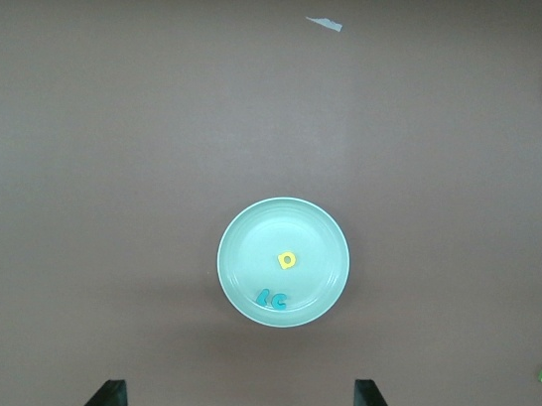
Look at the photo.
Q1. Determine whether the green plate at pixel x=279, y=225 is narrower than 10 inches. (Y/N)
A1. Y.

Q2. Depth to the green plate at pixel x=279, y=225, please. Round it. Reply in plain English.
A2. Seen from the camera, the green plate at pixel x=279, y=225 lies at a depth of 23 inches.

